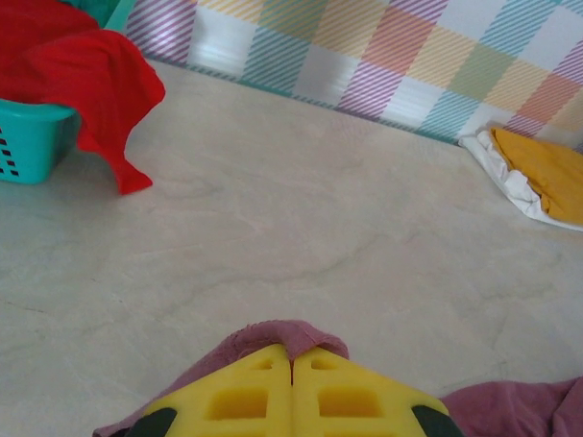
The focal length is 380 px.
* **spatial distance the yellow-orange shirt at (555, 180) to the point at (511, 127):** 148 millimeters
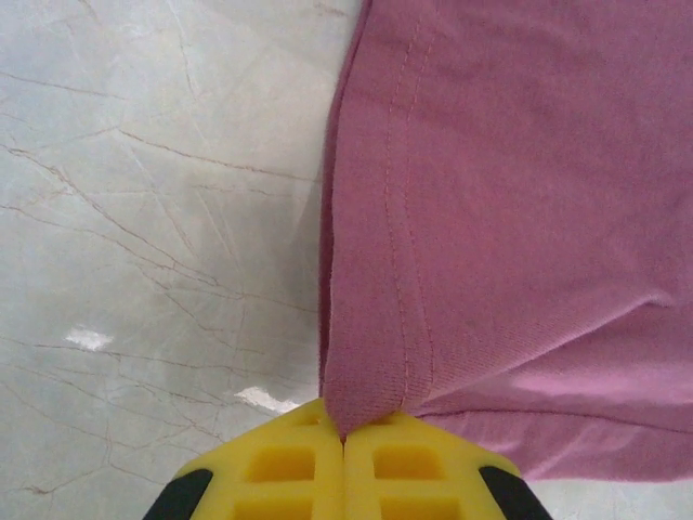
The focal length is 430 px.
* **spatial distance the cloth at (520, 216) to the point at (579, 56):** 55 millimeters
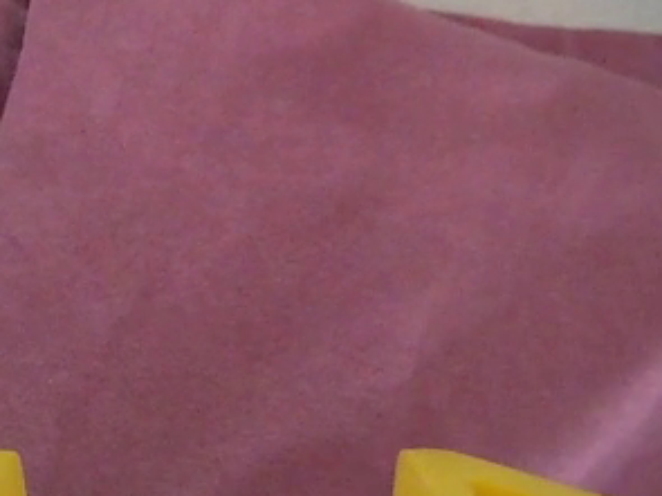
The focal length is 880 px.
* **spatial distance the point at (326, 212) to the maroon cloth at (396, 274):** 20 millimeters
